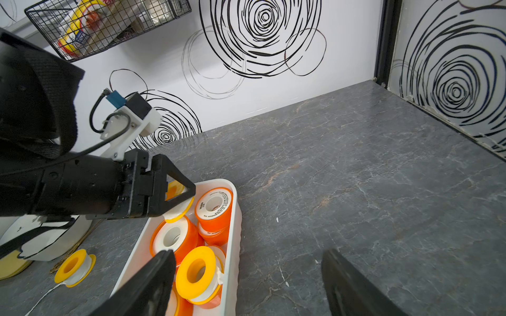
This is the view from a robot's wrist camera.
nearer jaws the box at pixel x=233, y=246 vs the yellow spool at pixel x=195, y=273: box
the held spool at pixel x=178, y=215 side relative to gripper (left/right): left
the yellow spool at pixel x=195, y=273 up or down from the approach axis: down
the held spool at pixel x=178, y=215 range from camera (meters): 0.26
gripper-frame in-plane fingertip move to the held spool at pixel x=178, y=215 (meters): 0.10 left / 0.10 down
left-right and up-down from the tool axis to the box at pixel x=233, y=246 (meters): 0.02 left / 0.12 down
